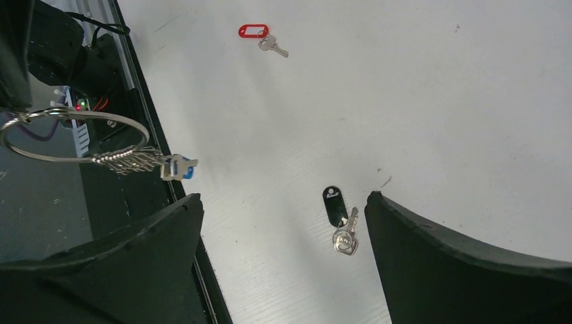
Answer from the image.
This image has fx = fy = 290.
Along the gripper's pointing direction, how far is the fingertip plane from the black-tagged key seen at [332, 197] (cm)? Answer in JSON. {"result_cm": 10.6}
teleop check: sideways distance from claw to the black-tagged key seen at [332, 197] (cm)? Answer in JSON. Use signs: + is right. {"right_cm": 5.5}
